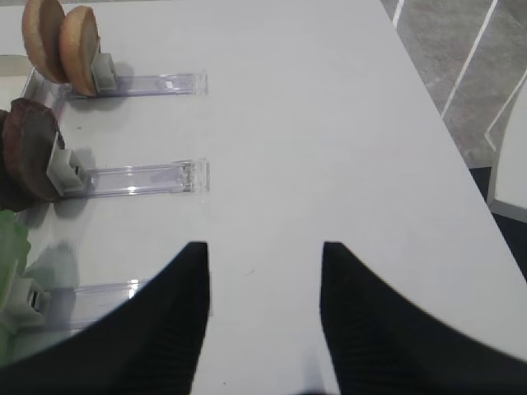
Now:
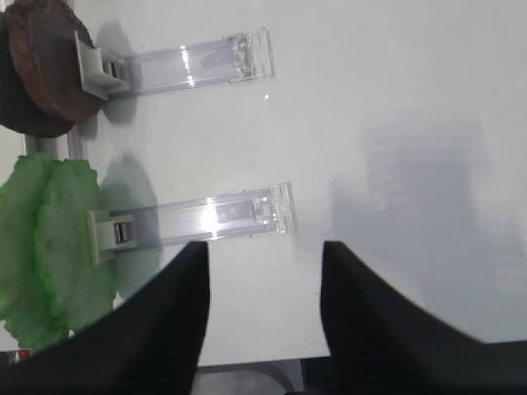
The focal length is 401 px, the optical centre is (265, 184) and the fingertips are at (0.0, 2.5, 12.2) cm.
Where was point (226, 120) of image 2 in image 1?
[163, 220]
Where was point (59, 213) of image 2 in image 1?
out of view
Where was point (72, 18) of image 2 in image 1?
[56, 129]
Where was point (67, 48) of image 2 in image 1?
[45, 145]
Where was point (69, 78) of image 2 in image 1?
[40, 163]
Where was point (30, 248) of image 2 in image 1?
out of view
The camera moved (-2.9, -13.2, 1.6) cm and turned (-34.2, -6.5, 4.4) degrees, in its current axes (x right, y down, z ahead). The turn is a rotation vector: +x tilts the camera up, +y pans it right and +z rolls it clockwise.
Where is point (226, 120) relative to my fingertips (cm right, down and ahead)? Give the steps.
In image 1: (163, 220)
Lens distortion: small
With the camera's turn undone = (163, 220) rotated by (34.2, 6.5, -4.4) degrees = (195, -29)
Disparity in y = -29 − 120 = -149 px
Pixels from centre = -29 − 184 = -213 px
Depth = (focal length × move down − pixels from centre × move ahead) ÷ disparity = (401 × (-13.2) − (-213) × 1.6) ÷ (-149) = (-5293.2 − (-340.8)) ÷ (-149) = -4952.4 ÷ (-149) = 33.2 cm
Right of the camera = (x − centre x) × depth ÷ focal length = (226 − 265) × 33.2 ÷ 401 = -3.2 cm
Down from the camera = (y − centre y) × depth ÷ focal length = (120 − 184) × 33.2 ÷ 401 = -5.3 cm
From the fingertips = (right, down, depth) − fingertips = (-3.2, -5.3, 33.2) − (0.0, 2.5, 12.2) = (-3.2, -7.8, 21.0) cm
Would closing now pinch that exact spot? no
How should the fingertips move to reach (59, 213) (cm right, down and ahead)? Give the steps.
In image 1: out of view, so can't triangulate
Depth by eye ≈ 24.9 cm
Right of the camera = (x − centre x) × depth ÷ focal length = (59 − 265) × 24.9 ÷ 401 = -12.8 cm
Down from the camera = (y − centre y) × depth ÷ focal length = (213 − 184) × 24.9 ÷ 401 = 1.8 cm
From the fingertips = (right, down, depth) − fingertips = (-12.8, 1.8, 24.9) − (0.0, 2.5, 12.2) = (-12.8, -0.7, 12.7) cm
Would closing now pinch that exact spot? no
